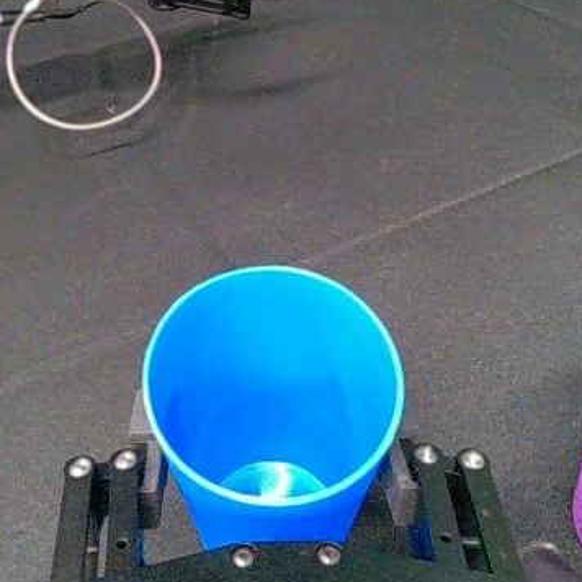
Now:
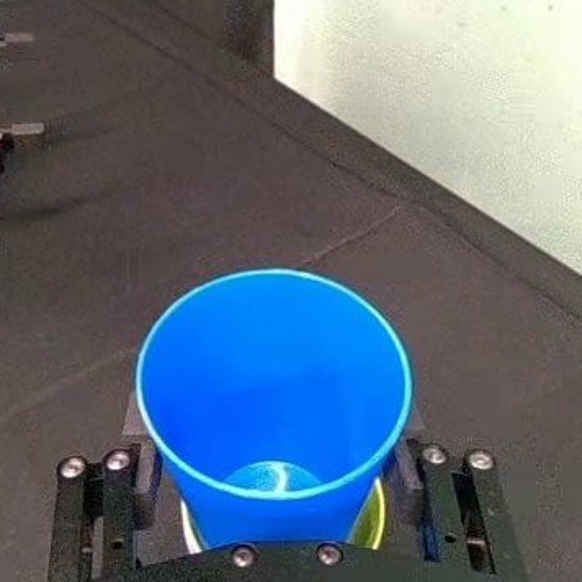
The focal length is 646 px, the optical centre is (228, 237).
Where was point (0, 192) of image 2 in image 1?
[220, 71]
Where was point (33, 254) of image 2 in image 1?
[264, 129]
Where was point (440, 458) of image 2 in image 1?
on the gripper
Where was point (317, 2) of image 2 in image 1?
out of view
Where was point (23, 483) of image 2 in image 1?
hidden
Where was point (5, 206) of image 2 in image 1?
[226, 85]
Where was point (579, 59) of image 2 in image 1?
out of view
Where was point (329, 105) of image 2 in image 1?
hidden
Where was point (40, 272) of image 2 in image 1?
[274, 145]
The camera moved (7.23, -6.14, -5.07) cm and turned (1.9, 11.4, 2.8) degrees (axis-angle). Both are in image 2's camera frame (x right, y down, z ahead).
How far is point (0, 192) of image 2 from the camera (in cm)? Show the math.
In image 1: (220, 71)
Lens distortion: small
With the camera's turn undone = (220, 71) rotated by (-1.9, -11.4, -2.8) degrees = (82, 94)
Disparity in y = 94 - 192 = -98 px
Pixels from centre = 94 - 237 = -143 px
Depth = (focal length × move down - pixels from centre × move ahead) / disparity = (646 × (-6.14) - (-143) × (-5.07)) / (-98) = (-3966.44 - 725.01) / (-98) = -4691.45 / (-98) = 47.9 cm
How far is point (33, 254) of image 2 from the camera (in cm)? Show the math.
In image 1: (264, 129)
Lens distortion: small
With the camera's turn undone = (264, 129) rotated by (-1.9, -11.4, -2.8) degrees = (130, 152)
Disparity in y = 152 - 254 = -102 px
Pixels from centre = 152 - 237 = -85 px
Depth = (focal length × move down - pixels from centre × move ahead) / disparity = (646 × (-6.14) - (-85) × (-5.07)) / (-102) = (-3966.44 - 430.95) / (-102) = -4397.39 / (-102) = 43.1 cm
